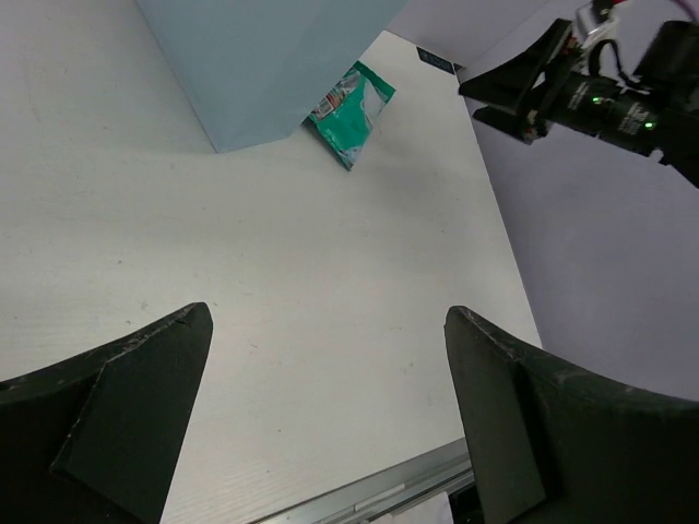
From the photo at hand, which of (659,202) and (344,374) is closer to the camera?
(344,374)

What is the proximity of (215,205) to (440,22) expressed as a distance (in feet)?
1.997

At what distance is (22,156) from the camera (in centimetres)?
36.5

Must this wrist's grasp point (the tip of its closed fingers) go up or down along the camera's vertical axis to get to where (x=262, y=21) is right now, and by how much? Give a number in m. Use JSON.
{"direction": "up", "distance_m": 0.225}

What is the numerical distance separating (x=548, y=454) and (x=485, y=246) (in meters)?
0.709

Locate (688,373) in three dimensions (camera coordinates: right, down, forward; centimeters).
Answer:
(52.9, 16.4, 64.6)

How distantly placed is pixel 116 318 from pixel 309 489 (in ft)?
0.806

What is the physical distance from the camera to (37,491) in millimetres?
69

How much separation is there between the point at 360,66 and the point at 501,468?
623 millimetres

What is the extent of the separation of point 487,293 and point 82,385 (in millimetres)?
692

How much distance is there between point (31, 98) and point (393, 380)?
475 millimetres

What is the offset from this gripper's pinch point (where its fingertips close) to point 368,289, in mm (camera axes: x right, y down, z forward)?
(41, 14, 403)

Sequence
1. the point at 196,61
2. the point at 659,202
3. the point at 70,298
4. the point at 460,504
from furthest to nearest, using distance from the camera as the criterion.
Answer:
the point at 659,202, the point at 460,504, the point at 196,61, the point at 70,298

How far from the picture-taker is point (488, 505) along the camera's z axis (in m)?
0.105

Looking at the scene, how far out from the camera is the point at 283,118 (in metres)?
0.492

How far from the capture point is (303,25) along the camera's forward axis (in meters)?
0.343

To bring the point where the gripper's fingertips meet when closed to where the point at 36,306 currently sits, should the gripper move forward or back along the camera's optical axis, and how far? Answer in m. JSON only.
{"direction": "forward", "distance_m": 0.188}

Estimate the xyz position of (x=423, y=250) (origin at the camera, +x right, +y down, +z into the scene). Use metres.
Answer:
(0.123, -0.023, 0.643)

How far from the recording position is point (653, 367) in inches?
26.77

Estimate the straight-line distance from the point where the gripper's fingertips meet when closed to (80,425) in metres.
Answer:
0.084

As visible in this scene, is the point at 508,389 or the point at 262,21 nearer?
the point at 508,389

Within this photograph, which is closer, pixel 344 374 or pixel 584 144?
pixel 344 374

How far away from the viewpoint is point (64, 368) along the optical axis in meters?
0.088

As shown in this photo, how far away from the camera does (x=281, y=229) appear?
50.1 cm

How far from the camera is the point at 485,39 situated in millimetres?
862

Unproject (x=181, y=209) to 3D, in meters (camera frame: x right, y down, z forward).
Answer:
(-0.163, -0.058, 0.436)

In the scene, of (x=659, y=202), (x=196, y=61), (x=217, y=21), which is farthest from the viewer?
(x=659, y=202)
